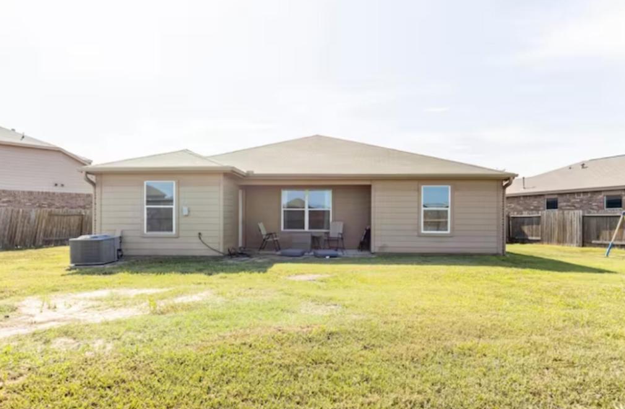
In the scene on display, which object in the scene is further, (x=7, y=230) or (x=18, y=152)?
(x=18, y=152)

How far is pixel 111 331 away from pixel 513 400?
355cm

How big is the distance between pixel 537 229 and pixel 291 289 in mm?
15399

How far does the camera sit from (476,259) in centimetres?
988

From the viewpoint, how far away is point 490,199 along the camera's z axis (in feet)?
36.0

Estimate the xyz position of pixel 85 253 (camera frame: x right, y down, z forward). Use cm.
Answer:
(-500, 109, 881)

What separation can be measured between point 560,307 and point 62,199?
21170 millimetres

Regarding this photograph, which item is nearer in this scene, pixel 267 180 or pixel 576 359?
pixel 576 359

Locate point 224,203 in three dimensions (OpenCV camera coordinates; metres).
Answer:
(-2.26, -0.02, 10.21)

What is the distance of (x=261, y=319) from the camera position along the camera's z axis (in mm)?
4279

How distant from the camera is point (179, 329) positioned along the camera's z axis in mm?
3907

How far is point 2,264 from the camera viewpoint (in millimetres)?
9177

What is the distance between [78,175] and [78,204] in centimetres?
148

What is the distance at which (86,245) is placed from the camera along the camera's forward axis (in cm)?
882

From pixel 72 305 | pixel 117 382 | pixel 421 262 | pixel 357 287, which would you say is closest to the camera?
pixel 117 382

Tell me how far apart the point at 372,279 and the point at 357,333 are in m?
3.27

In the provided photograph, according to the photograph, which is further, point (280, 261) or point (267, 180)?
point (267, 180)

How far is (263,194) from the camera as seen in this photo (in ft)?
41.1

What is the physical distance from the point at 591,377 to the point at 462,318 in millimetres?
1516

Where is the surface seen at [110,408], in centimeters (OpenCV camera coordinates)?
(-126, 128, 250)

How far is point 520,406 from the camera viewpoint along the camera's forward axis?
8.28 feet

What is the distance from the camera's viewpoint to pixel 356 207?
1236 centimetres

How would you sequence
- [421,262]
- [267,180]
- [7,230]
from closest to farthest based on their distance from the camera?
1. [421,262]
2. [267,180]
3. [7,230]
